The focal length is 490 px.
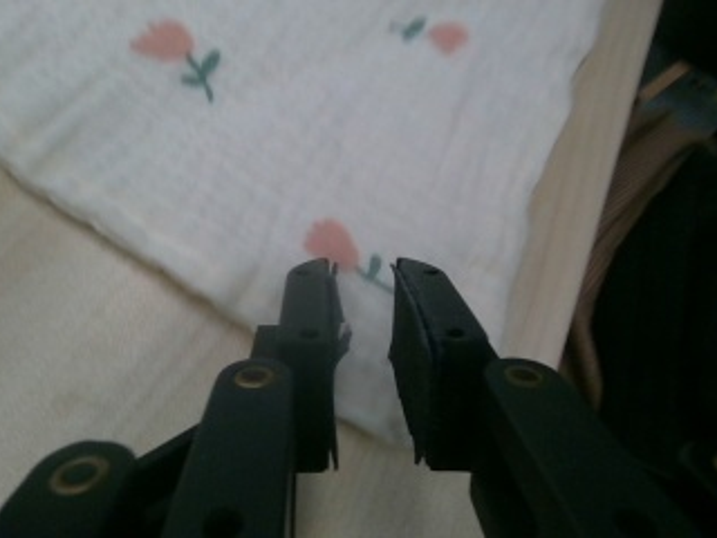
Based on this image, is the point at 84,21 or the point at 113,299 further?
the point at 84,21

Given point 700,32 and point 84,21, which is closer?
point 84,21

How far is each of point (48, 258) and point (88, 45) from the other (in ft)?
0.218

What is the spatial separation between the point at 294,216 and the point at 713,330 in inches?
7.98

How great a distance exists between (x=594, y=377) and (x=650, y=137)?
0.157 meters

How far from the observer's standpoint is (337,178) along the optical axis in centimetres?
14.2

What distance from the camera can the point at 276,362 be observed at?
0.072m

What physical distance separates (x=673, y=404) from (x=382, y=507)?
0.166 m

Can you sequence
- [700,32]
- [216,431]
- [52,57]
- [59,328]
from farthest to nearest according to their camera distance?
1. [700,32]
2. [52,57]
3. [59,328]
4. [216,431]

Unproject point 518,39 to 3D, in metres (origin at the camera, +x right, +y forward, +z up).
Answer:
(0.062, 0.195, 0.090)

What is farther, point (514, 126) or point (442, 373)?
point (514, 126)

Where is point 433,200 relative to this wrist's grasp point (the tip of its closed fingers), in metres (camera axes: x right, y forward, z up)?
(0.023, 0.036, 0.028)

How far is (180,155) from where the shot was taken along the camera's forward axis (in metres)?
0.128

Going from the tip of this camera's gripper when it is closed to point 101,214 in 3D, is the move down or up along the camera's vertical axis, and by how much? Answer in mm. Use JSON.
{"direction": "up", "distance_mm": 21}

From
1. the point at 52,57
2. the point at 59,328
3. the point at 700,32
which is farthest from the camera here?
the point at 700,32

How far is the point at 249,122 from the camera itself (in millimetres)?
139

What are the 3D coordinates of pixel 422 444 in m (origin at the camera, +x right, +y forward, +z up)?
(0.010, 0.082, -0.029)

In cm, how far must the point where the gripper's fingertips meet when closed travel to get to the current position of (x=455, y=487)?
5.2

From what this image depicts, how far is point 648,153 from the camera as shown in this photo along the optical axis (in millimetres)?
293

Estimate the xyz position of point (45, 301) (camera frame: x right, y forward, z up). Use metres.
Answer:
(-0.071, 0.104, -0.007)

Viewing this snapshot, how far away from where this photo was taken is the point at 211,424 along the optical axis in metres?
0.060

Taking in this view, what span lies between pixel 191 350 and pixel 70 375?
26 millimetres

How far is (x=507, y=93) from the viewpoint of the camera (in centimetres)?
18.1

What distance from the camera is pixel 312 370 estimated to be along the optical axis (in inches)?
3.01

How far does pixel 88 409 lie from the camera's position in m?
0.099

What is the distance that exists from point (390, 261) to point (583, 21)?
0.164 metres

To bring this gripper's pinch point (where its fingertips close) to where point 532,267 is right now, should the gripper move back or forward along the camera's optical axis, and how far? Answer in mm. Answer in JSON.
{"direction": "forward", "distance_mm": 41}
